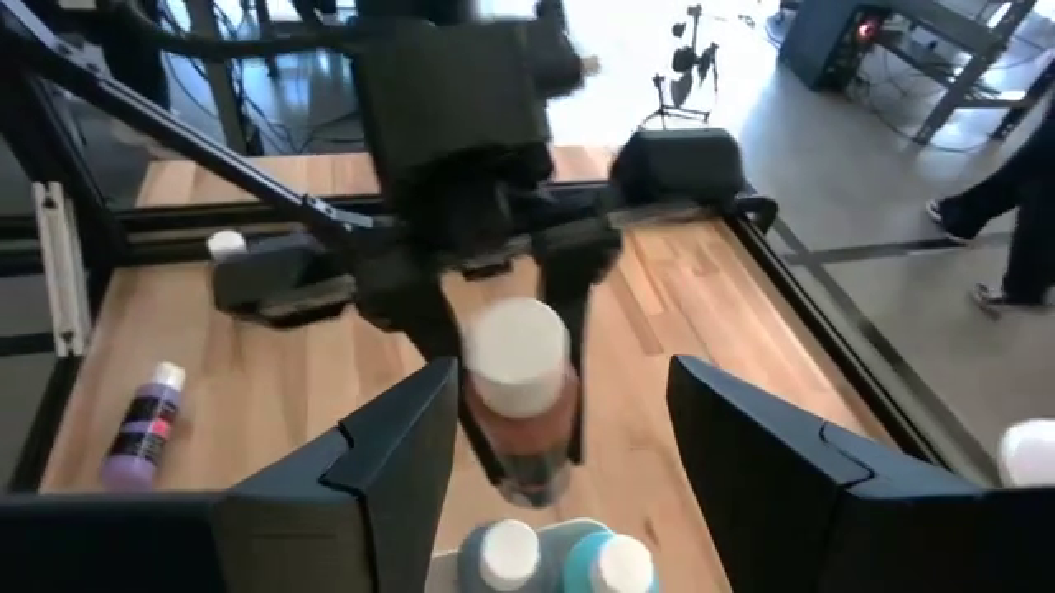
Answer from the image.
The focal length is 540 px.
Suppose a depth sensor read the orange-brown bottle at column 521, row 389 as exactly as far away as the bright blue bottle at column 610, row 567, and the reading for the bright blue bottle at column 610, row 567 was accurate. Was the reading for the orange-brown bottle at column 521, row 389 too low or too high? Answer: Too high
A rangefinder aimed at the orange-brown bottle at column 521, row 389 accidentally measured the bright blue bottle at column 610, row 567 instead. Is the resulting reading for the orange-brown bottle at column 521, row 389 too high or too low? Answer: Too high
